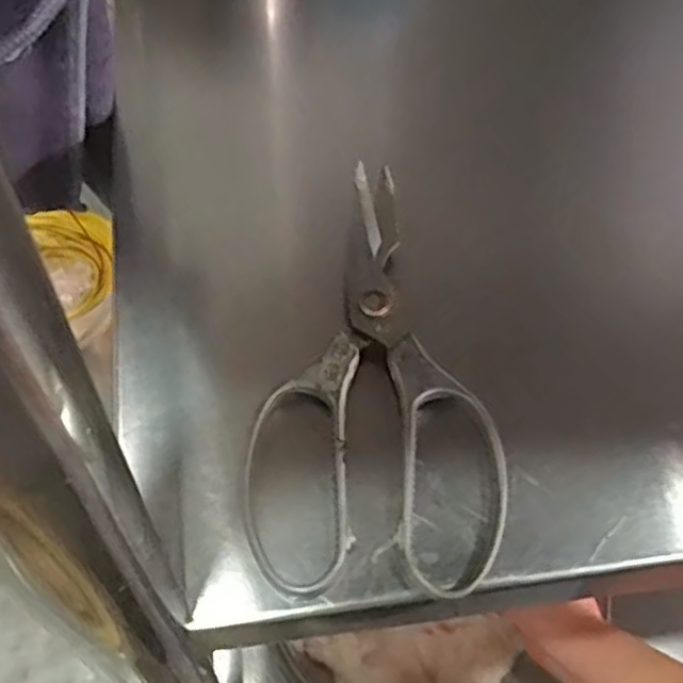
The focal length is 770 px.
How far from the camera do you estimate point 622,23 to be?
0.626m

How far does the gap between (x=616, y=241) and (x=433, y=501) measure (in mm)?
592

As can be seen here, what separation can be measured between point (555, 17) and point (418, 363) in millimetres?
484

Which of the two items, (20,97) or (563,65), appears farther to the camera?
(563,65)

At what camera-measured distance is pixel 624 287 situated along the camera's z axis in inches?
32.82

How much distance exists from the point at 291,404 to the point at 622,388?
703 millimetres

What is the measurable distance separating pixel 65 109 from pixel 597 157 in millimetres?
537

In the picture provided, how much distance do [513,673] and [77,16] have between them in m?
0.609

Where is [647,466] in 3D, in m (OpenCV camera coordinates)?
(0.366, 0.150, 0.941)

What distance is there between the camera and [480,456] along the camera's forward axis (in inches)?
11.92

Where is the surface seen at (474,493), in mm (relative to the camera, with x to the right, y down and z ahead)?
(50, 57, 291)

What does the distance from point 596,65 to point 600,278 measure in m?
0.248

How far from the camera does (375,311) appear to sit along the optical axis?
1.041ft

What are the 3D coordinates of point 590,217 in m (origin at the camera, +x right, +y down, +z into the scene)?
(0.256, -0.127, 0.802)

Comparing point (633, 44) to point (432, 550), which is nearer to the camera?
point (432, 550)

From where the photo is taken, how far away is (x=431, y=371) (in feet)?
1.000

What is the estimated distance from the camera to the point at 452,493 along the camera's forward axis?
29.0cm

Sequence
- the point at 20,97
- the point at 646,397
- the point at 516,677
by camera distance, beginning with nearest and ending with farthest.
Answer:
the point at 20,97
the point at 516,677
the point at 646,397

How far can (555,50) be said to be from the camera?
68.9 cm

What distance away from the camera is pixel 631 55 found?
0.644 meters

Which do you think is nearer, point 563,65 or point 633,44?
point 633,44

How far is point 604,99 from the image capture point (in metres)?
0.695

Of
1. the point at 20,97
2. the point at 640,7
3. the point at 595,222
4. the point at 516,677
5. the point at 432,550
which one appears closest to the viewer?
the point at 432,550
